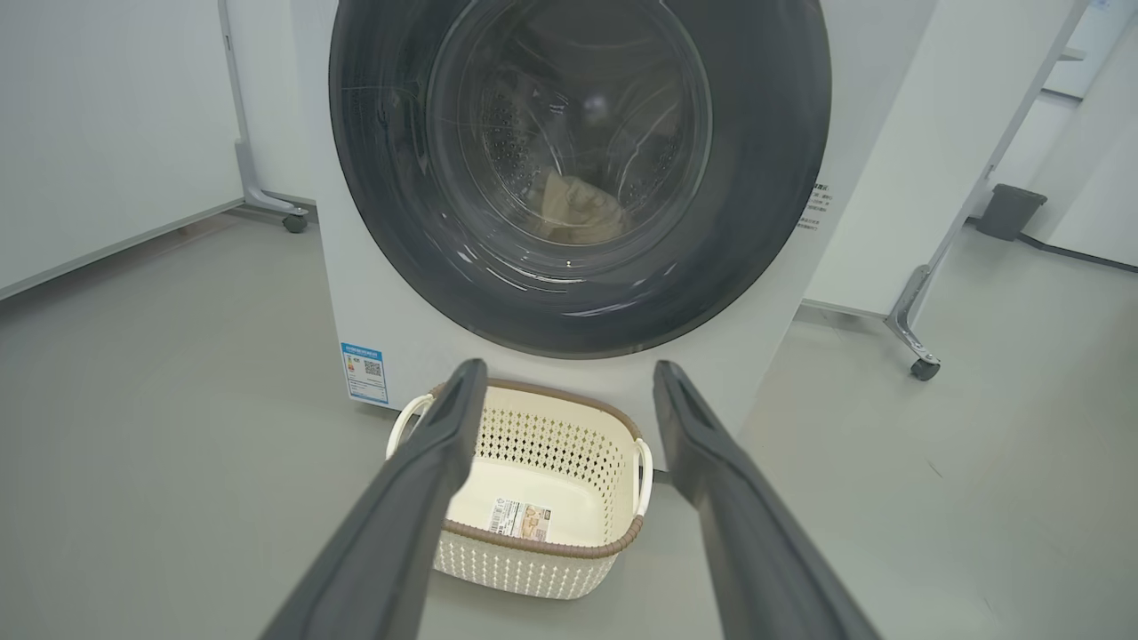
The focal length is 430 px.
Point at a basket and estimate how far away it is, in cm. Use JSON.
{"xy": [555, 481], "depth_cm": 62.6}
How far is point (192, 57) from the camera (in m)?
0.999
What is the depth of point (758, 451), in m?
0.748
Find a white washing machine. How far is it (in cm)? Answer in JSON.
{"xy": [705, 132], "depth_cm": 40.9}
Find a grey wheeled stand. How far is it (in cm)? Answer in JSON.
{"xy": [926, 365], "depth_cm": 102.2}
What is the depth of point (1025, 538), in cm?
66.1
